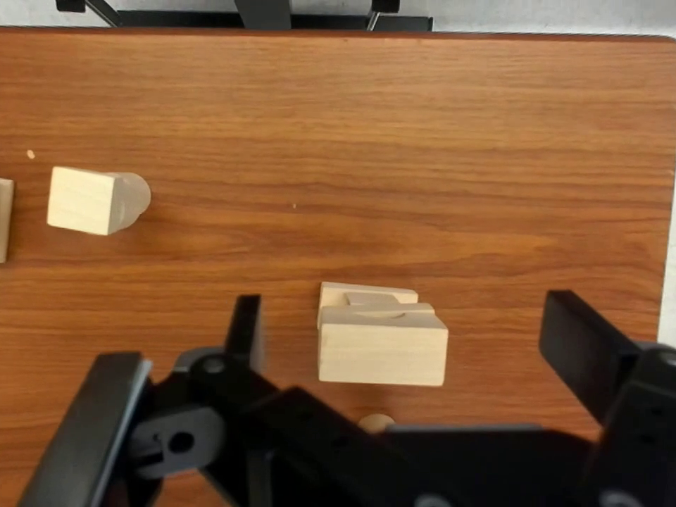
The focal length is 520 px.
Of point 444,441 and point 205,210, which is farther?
point 205,210

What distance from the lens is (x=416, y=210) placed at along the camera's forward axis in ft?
1.118

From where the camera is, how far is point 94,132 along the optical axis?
324mm

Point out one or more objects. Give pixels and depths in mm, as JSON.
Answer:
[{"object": "square cuboid", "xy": [81, 200], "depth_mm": 255}]

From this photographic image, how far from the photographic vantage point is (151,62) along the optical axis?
1.053 ft

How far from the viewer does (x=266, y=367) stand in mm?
352

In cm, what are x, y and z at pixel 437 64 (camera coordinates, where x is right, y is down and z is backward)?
(6.2, -11.9, -32.8)

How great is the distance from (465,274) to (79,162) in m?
0.263

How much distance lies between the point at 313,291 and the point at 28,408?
21.1 cm

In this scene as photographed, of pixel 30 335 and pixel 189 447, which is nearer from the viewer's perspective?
pixel 189 447

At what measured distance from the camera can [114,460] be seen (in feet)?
0.276

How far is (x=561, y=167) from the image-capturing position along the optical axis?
34.1 centimetres

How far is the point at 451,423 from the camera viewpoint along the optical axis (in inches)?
14.35

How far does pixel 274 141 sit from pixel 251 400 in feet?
0.840

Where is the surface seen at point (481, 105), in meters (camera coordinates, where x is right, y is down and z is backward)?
(0.091, -0.094, -0.333)

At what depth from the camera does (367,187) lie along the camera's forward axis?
337mm

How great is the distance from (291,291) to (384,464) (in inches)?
10.70

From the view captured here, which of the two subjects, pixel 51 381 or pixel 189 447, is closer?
pixel 189 447
